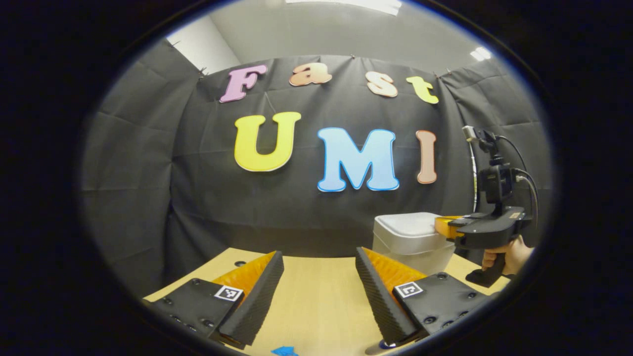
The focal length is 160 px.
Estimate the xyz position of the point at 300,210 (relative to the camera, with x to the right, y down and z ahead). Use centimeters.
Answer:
(-6.8, 14.2, 72.4)

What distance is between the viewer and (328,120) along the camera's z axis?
71.9 cm

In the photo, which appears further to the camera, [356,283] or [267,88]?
[267,88]

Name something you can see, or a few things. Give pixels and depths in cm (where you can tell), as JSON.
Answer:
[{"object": "blue scrap", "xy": [284, 351]}, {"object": "table", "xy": [316, 291], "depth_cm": 43.5}]

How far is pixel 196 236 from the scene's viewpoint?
28.65 inches

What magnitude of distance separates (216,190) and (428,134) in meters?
1.20

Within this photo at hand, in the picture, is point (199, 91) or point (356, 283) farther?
point (199, 91)

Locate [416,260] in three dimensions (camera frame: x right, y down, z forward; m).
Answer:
(0.244, 0.212, 0.281)

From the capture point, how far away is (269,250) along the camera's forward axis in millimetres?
738

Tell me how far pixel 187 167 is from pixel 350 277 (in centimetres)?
106.2

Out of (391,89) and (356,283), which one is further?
(391,89)

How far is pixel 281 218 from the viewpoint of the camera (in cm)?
72.5

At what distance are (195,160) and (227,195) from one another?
32.6 cm

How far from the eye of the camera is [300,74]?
732 millimetres

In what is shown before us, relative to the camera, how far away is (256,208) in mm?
723

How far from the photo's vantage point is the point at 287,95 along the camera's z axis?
28.66 inches

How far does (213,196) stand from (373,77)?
1.20 m

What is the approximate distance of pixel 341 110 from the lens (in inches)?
28.24
